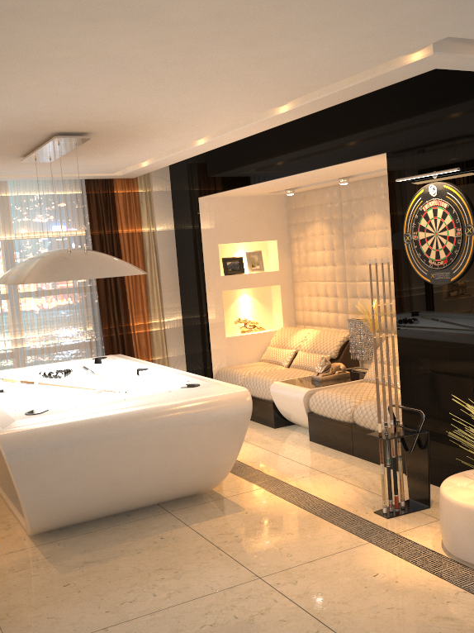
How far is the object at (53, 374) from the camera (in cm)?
627.8
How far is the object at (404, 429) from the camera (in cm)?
467.7
